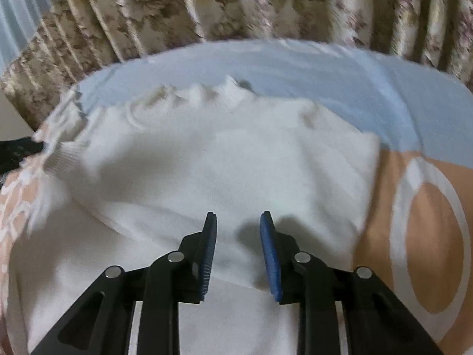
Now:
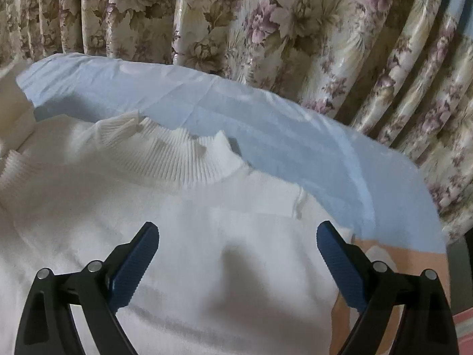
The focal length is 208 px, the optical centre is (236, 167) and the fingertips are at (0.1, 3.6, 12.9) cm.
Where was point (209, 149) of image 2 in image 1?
[220, 92]
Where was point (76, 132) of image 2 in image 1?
[112, 114]
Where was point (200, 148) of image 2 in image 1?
[212, 93]
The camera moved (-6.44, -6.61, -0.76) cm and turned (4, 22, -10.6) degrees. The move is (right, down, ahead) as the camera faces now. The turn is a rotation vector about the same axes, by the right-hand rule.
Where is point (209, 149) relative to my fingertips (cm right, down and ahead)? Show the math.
Same point in image 1: (220, 92)
Lens distortion: small
Without the rotation = (220, 92) rotated by (-4, -22, 10.6) degrees = (149, 92)
Disparity in x = 149 - 209 = -60 px
Pixels from centre = 149 - 236 = -87 px
Depth = (focal length · move right - pixels from centre · move ahead) / disparity = (208 · (-6.44) - (-87) · (-0.76)) / (-60) = (-1339.52 - 66.12) / (-60) = -1405.64 / (-60) = 23.4 cm
Right of the camera = (x - centre x) · depth / focal length = (209 - 236) · 23.4 / 208 = -3.0 cm
Down from the camera = (y - centre y) · depth / focal length = (149 - 167) · 23.4 / 208 = -2.0 cm
From the fingertips = (right, down, depth) - fingertips = (-3.0, -2.0, 23.4) - (0.1, 3.6, 12.9) = (-3.1, -5.6, 10.5) cm
Would closing now pinch that exact spot? no
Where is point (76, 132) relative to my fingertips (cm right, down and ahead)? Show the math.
Same point in image 1: (112, 114)
Lens distortion: too large to triangulate
Estimated depth ≈ 20.1 cm
Right of the camera ≈ -20.1 cm
Down from the camera ≈ -4.4 cm
From the fingertips = (right, down, depth) - fingertips = (-20.1, -4.4, 20.1) - (0.1, 3.6, 12.9) = (-20.2, -8.0, 7.2) cm
Would closing now pinch that exact spot? no
